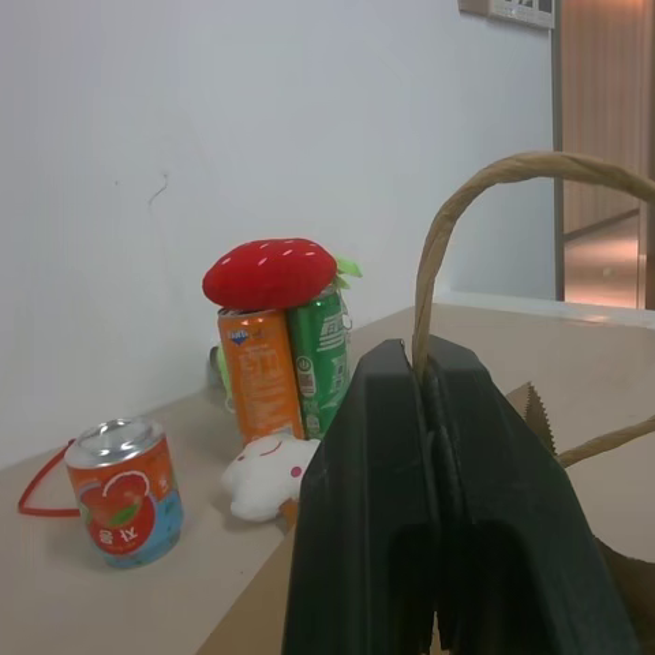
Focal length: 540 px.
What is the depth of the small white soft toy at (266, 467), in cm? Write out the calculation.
Real size ≈ 7.0 cm
Opposite edges: (247, 520), (280, 434)
Size in pixels = √((280 − 247)² + (520 − 434)²) = 92 px
Depth = focal length × real size / size in pixels = 540 × 7.0 / 92 = 41.1 cm
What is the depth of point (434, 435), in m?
0.07
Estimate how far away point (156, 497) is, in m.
0.35
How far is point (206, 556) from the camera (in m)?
0.36
